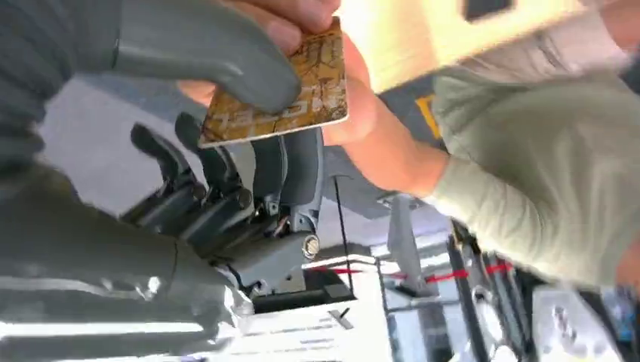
Input: Estimate the distance from the camera to point column 431, row 61. (Unit: millimeters)
Output: 493 millimeters
Input: How far into the scene is point column 588, row 230, counting from the camera? (Unit: millimeters)
Output: 535 millimeters
Input: Estimate depth: point column 588, row 251. (Unit: millimeters)
Output: 536 millimeters
Input: I'd like to know the distance between point column 547, row 244 and point column 588, row 230. (Unit: millimeters)
Output: 70 millimeters
Input: Distance of point column 573, row 240 from the lens? (Unit: millimeters)
Output: 538 millimeters
Input: What's the 3D distance point column 523, row 218 to point column 588, row 251? (Unit: millimeters)
Output: 132 millimeters
